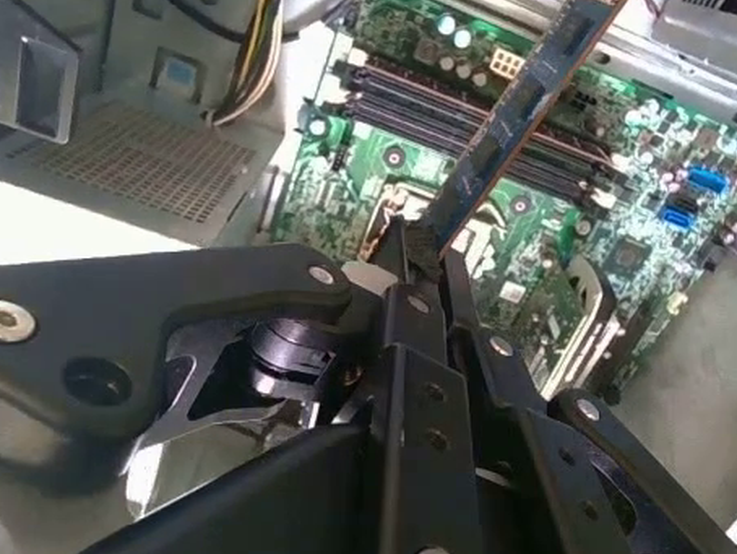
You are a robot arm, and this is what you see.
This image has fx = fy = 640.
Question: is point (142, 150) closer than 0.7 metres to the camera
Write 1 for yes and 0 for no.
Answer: 1

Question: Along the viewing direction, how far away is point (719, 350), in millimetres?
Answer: 337 millimetres

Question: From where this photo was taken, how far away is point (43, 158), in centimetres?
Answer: 23.7 centimetres

